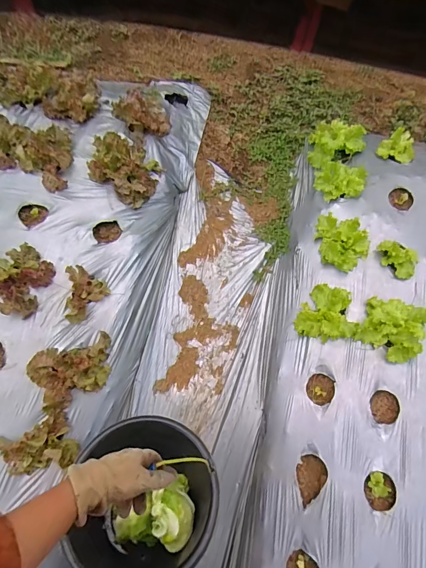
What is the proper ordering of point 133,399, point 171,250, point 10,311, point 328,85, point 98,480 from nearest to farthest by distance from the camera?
point 98,480, point 10,311, point 133,399, point 171,250, point 328,85

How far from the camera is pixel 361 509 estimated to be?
835mm

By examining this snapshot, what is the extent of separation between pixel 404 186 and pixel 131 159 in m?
0.821

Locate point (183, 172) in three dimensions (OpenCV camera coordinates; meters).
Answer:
(-0.099, -0.371, 1.195)

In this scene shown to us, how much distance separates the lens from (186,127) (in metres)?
1.235

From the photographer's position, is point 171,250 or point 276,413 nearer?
point 276,413

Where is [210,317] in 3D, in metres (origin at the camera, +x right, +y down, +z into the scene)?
(-0.007, 0.104, 1.123)

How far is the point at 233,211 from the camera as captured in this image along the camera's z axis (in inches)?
47.90

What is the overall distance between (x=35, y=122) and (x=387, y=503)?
4.637ft

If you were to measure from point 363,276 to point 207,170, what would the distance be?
0.616 metres

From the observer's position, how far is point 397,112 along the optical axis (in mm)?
1307

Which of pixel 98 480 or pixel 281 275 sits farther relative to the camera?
pixel 281 275

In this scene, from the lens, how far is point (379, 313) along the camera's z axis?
0.902 m

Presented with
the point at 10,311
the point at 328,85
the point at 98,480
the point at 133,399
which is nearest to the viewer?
the point at 98,480

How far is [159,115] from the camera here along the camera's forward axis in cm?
113.9

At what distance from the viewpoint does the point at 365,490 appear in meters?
0.849

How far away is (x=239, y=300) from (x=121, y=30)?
1138mm

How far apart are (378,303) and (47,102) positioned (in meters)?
1.128

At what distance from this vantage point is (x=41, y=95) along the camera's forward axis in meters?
1.106

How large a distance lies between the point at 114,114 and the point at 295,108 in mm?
630

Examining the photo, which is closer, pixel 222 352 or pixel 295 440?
pixel 295 440

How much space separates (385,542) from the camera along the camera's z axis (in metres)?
0.806

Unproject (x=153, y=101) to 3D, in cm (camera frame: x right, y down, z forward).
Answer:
(-19.0, -58.3, 115.0)
